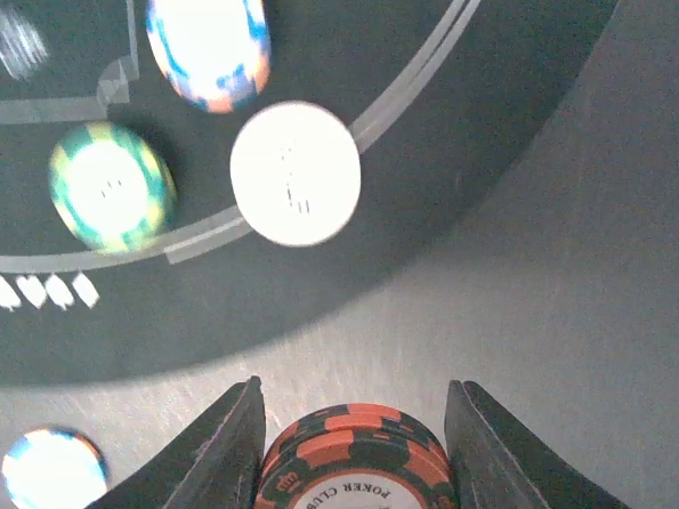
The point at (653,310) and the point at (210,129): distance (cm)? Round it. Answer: 18 centimetres
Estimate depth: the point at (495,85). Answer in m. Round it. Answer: 0.16 metres
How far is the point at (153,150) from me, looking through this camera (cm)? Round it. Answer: 16 centimetres
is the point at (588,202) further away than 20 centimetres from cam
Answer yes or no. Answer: no
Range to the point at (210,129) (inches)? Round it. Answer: 7 inches
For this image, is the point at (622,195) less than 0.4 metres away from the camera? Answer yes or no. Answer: yes
